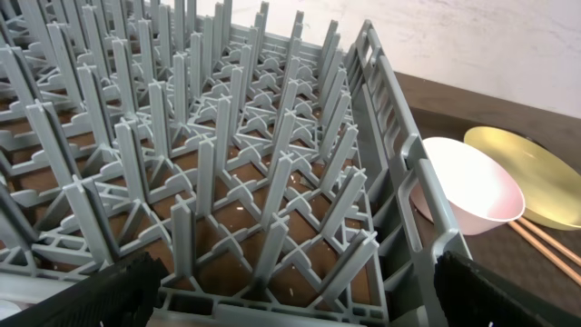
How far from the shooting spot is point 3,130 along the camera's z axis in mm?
237

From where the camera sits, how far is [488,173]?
1.108 ft

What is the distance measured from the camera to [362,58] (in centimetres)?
41.2

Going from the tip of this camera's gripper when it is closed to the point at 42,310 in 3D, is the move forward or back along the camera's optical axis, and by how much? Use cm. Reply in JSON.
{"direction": "back", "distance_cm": 3.6}

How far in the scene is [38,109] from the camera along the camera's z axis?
0.546 ft

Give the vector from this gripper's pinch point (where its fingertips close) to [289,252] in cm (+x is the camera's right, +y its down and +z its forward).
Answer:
(-0.2, 3.5, 13.5)

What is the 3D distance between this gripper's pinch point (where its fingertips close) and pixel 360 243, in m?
0.086

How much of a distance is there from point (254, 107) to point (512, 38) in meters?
0.514

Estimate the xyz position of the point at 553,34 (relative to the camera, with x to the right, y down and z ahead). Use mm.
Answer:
(474, -237, 532)

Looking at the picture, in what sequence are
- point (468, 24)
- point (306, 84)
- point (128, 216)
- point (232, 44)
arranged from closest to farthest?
point (128, 216)
point (306, 84)
point (232, 44)
point (468, 24)

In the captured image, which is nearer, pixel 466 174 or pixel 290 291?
pixel 290 291

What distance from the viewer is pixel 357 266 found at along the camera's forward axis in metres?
0.181

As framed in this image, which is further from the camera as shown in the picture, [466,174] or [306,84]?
[306,84]

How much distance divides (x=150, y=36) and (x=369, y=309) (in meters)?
0.326

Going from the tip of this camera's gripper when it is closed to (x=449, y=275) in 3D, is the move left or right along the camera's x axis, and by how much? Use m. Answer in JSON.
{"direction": "right", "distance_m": 0.047}

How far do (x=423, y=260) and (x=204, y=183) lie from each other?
0.159 meters

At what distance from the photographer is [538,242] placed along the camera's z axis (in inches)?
12.77

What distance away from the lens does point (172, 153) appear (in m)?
0.273

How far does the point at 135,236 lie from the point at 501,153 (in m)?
0.492

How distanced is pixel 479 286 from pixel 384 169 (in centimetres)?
20.8

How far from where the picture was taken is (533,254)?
0.315 meters

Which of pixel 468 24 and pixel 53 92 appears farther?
pixel 468 24

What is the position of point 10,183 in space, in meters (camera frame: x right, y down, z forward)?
(-0.213, 0.015, 0.220)

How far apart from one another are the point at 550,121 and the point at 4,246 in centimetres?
82.8

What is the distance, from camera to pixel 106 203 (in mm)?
223

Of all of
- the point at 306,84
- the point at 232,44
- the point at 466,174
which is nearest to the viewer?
the point at 466,174

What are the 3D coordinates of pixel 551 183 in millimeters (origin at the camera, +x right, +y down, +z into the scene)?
(369, 27, 417)
